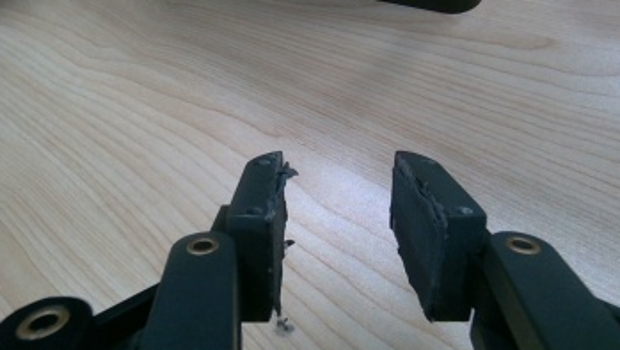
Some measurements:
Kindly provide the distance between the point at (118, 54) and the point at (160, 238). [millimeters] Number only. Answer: 144
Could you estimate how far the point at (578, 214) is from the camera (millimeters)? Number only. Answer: 135
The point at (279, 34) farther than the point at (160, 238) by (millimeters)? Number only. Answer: 37
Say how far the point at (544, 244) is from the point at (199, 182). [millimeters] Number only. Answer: 152
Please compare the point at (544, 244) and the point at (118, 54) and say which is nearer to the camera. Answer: point at (544, 244)
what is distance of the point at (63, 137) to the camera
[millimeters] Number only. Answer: 230
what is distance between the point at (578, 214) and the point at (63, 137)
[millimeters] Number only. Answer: 263
